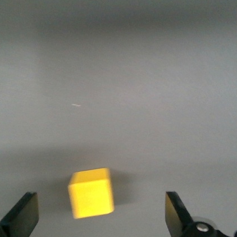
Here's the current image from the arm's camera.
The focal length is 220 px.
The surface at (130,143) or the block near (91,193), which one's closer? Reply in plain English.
The block near (91,193) is closest.
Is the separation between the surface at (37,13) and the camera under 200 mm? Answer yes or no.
no
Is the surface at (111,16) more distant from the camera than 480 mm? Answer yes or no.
no
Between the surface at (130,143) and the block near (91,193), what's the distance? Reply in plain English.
Best guess: 94 mm.
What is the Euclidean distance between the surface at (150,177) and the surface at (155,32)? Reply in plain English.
Approximately 223 mm.
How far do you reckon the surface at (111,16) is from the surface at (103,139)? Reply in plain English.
182 mm or so.
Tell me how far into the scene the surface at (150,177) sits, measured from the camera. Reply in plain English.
The surface at (150,177) sits about 346 mm away.
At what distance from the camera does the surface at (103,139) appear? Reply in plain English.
Roughly 334 mm from the viewpoint.
